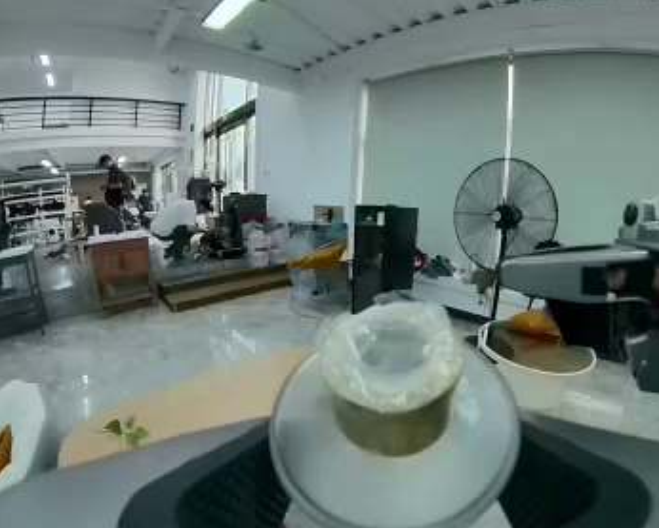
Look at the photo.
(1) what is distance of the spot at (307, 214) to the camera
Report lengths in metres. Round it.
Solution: approx. 4.15 metres
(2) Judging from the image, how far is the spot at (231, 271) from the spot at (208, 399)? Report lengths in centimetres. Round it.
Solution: approx. 282 centimetres
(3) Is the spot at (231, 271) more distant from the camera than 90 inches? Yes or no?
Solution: yes
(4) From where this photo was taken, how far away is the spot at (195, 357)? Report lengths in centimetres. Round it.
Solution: approx. 207 centimetres
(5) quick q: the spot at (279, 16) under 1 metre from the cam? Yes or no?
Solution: no
